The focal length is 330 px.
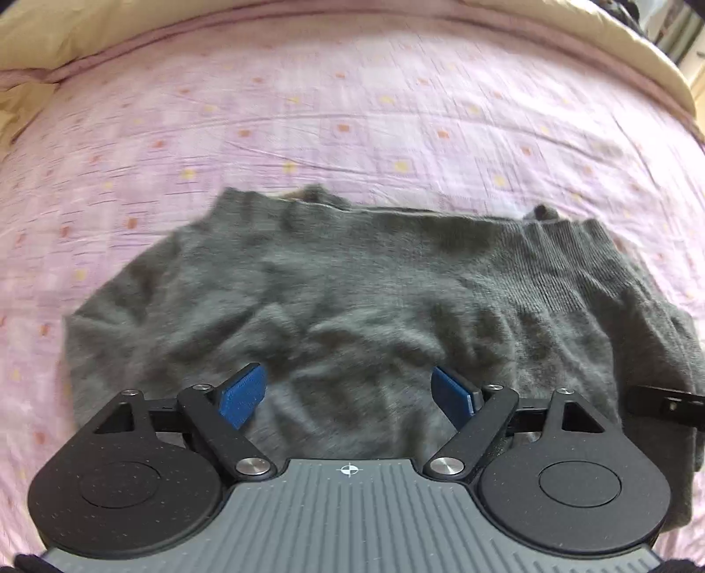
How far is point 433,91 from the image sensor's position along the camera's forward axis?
0.260 metres

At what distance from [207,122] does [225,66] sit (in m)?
0.104

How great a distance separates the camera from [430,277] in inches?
7.38

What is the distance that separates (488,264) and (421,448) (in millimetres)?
118

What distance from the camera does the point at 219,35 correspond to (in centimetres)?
30.6

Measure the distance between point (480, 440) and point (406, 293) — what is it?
119mm

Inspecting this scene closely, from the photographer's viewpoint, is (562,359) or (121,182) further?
(121,182)

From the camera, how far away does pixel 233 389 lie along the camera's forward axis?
0.109m

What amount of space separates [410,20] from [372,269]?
402mm

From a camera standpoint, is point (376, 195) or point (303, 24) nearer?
point (376, 195)

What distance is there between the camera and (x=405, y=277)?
0.187m

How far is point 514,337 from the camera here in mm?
172

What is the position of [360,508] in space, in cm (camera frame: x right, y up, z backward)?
(0.2, -3.8, -5.0)

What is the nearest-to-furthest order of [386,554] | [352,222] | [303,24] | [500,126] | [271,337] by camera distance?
1. [386,554]
2. [271,337]
3. [352,222]
4. [500,126]
5. [303,24]

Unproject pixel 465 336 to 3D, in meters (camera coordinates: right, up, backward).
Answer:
(0.063, -0.022, -0.171)

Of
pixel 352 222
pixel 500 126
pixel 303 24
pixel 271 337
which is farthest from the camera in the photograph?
pixel 303 24

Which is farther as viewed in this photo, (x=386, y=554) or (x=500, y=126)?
(x=500, y=126)

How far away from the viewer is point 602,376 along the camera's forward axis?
0.159 m

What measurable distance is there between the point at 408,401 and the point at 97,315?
0.633ft

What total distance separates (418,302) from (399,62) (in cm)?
26.6

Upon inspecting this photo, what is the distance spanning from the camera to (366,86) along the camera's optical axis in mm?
258

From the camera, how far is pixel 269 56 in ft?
0.919

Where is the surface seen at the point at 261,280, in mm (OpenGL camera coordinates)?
(-50, 8, -180)
